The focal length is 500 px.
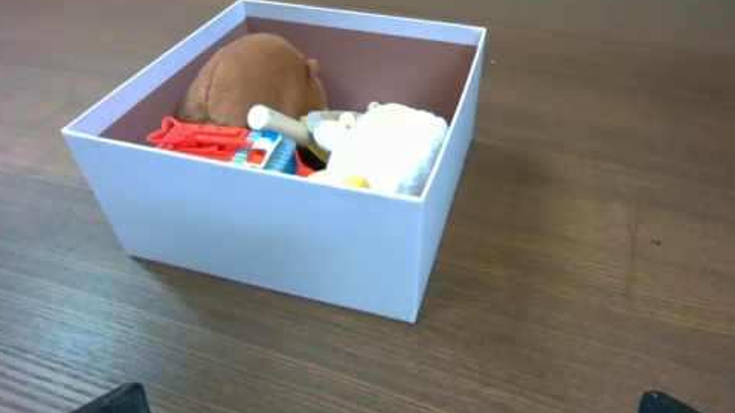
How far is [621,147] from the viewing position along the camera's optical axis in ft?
1.313

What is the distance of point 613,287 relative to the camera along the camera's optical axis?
0.956 ft

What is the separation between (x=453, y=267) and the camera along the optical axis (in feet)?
1.010

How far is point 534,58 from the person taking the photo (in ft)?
1.711

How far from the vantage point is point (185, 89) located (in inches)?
13.70

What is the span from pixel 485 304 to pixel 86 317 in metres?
0.230

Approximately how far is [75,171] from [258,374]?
0.242 metres

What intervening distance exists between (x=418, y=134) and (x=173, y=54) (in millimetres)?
175

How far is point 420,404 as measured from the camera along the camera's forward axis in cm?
24.2

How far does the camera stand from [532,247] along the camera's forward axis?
31.9 cm

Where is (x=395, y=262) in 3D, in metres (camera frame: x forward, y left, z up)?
(0.245, -0.014, -0.028)

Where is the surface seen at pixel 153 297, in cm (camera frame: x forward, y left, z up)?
(29.9, 12.6, -5.4)

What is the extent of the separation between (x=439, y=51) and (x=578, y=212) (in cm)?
15.5

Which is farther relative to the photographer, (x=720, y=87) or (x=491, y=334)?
(x=720, y=87)

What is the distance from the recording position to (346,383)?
0.253 m

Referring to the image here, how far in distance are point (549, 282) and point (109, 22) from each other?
58.1cm

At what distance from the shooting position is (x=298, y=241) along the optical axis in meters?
0.257

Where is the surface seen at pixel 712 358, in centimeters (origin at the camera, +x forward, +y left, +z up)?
(25.3, -18.9, -8.3)

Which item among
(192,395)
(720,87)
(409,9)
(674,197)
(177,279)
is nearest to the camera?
(192,395)

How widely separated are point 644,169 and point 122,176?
36.3 centimetres

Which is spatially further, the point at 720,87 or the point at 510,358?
the point at 720,87

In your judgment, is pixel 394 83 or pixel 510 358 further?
pixel 394 83

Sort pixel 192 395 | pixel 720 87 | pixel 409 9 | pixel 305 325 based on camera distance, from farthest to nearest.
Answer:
pixel 409 9, pixel 720 87, pixel 305 325, pixel 192 395
